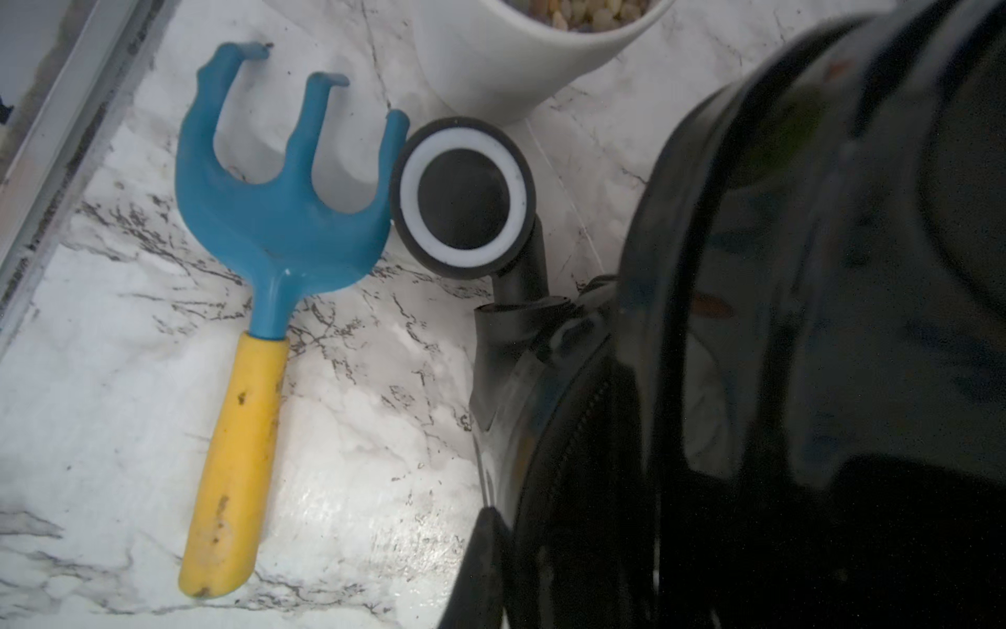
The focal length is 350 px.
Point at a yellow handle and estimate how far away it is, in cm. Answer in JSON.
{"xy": [235, 467], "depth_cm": 13.9}
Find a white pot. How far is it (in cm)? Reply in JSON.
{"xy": [517, 54], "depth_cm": 10.4}
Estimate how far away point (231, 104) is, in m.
0.146
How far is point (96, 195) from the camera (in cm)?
13.8
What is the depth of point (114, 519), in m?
0.148
